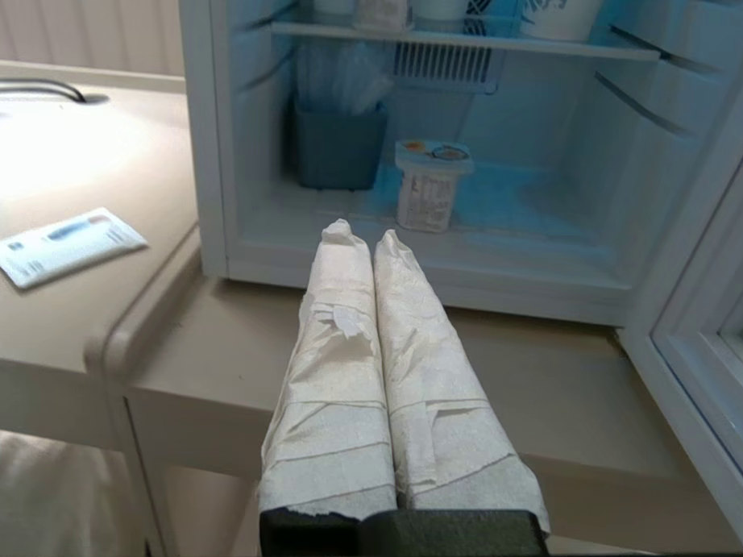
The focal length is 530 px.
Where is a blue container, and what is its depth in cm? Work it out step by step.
Location: (338, 138)
Endpoints: (297, 146), (382, 146)
Size in the image = 382 - 297 = 85 px
Physical size ~ 7.9 cm
Distance from the camera = focal length * physical size / size in the image = 530 * 7.9 / 85 = 49.3 cm
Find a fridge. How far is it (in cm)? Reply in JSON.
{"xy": [642, 214], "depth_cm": 39.7}
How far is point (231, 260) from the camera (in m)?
0.448
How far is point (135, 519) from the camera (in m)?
0.695
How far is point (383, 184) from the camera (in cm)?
53.7
